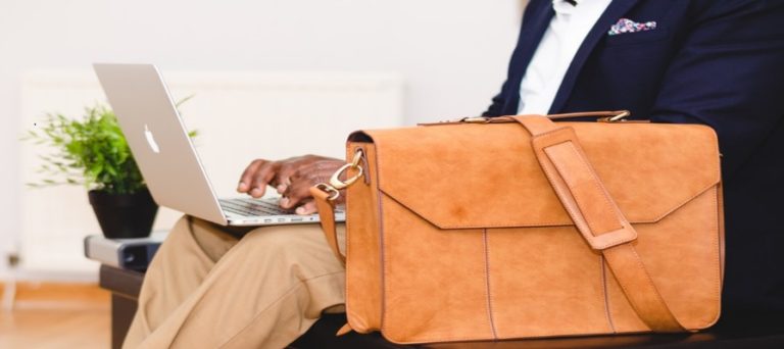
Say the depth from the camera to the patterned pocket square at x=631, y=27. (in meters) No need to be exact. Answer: Approximately 1.8 metres.
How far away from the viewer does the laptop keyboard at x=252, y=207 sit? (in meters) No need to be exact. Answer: Roughly 1.9 metres from the viewpoint.
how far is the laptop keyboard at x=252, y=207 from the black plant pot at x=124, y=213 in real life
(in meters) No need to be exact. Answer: I'd say 0.6 metres.
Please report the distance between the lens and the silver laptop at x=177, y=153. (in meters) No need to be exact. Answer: Approximately 1.8 metres.
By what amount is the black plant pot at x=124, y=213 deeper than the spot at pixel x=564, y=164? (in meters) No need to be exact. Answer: Roughly 0.9 metres.
